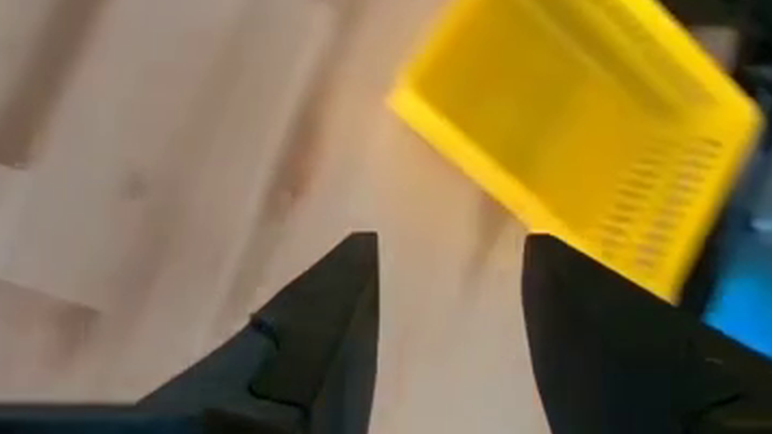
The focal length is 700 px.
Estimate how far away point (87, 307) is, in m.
0.277
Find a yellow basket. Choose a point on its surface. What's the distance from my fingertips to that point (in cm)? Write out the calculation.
Where the fingertips would meet: at (464, 269), depth ≈ 11.0 cm
Yellow basket: at (563, 93), depth ≈ 36.4 cm
Ahead = object depth − fingertip depth = 36.4 − 11.0 = 25.4 cm
Right of the fingertips ≈ 7.5 cm
Down from the fingertips ≈ -4.7 cm
Straight-line distance = √(ahead² + right² + down²) = √(25.4² + 7.5² + (-4.7)²) = 26.9 cm
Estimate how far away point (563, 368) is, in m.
0.087
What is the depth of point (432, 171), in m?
0.337
